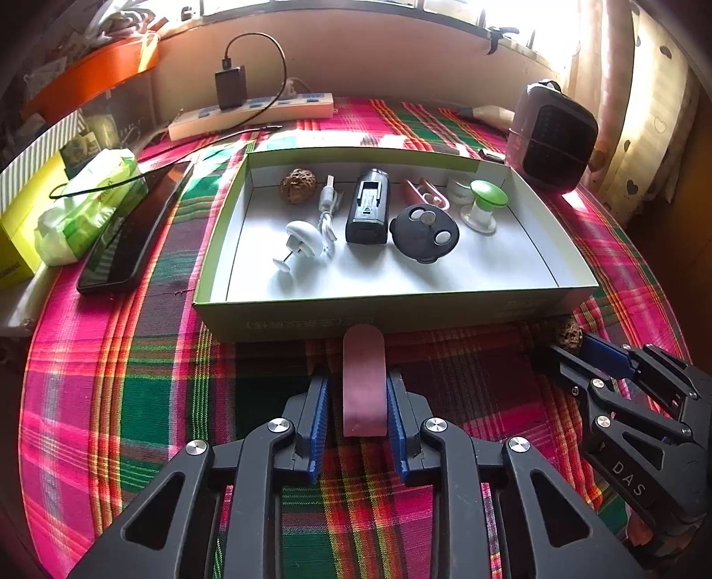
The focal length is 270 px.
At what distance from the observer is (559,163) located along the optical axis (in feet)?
0.751

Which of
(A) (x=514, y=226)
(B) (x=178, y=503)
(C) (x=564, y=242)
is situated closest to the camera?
(B) (x=178, y=503)

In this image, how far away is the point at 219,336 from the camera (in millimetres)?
125

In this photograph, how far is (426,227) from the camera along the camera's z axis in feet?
0.545

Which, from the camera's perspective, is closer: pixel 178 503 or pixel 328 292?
pixel 178 503

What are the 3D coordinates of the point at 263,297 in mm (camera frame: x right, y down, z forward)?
(-52, -3, 149)

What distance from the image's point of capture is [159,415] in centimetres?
10.7

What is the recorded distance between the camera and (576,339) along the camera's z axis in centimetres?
12.0

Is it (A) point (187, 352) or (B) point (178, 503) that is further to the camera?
(A) point (187, 352)

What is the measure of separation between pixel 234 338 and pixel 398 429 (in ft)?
0.297

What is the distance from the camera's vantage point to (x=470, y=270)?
0.175 meters

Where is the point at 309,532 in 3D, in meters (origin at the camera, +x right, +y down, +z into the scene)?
(-0.020, 0.100, 0.087)

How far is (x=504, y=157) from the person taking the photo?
29.5 centimetres

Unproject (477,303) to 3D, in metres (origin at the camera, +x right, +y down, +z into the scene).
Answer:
(0.060, 0.001, 0.127)

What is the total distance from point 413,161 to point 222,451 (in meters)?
0.234

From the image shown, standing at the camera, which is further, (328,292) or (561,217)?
(561,217)

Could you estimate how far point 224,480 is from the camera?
0.064 metres

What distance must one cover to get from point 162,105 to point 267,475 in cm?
64.9

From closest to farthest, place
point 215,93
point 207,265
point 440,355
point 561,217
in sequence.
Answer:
point 207,265, point 440,355, point 561,217, point 215,93

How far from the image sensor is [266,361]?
131 millimetres

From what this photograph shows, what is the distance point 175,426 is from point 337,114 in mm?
425

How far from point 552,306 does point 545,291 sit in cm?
2.6

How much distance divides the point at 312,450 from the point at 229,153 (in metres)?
0.308
